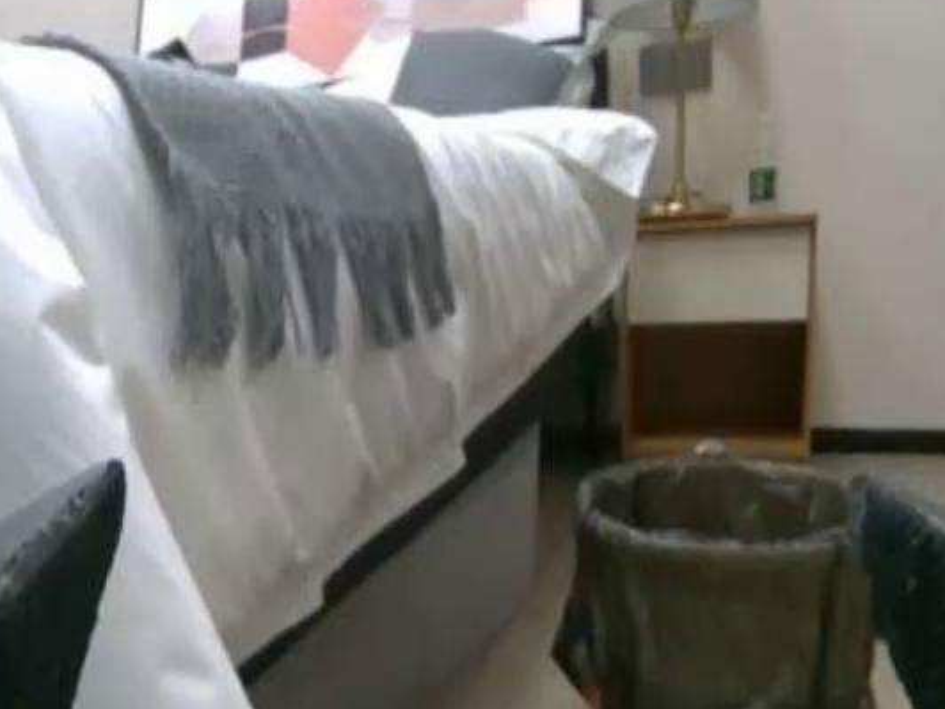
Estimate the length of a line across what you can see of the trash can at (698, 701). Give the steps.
Physical size ~ 20.7 cm
Edge pixels: (587, 701), (873, 701)
Apparent size = 873 - 587 = 286 px
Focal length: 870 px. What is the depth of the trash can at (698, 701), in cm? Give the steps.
Distance = focal length * physical size / apparent size = 870 * 20.7 / 286 = 63.0 cm
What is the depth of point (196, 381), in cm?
48.4
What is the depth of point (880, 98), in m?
1.788
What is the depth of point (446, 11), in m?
2.004
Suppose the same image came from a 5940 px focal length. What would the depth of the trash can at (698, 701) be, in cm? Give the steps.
Distance = focal length * physical size / apparent size = 5940 * 20.7 / 286 = 429.9 cm
